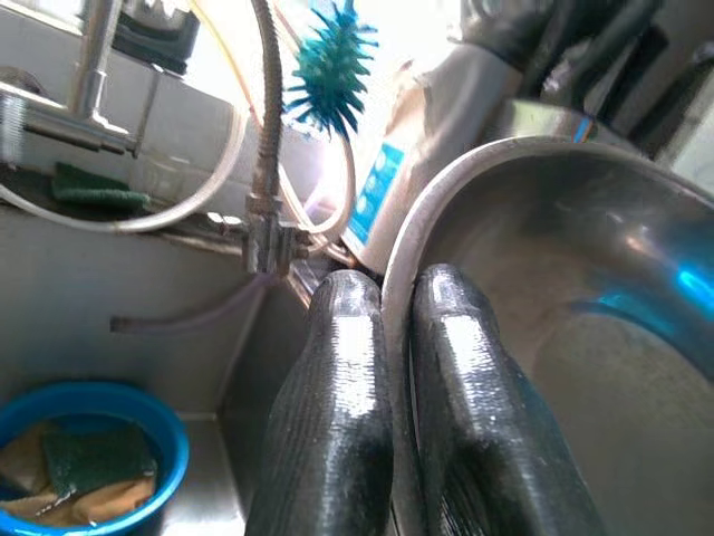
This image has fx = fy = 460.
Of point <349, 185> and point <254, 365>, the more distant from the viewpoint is point <254, 365>.
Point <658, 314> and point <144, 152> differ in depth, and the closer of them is point <658, 314>.
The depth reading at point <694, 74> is 13.9 inches.
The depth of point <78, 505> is 13.8 inches.
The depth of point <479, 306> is 3.1 inches.
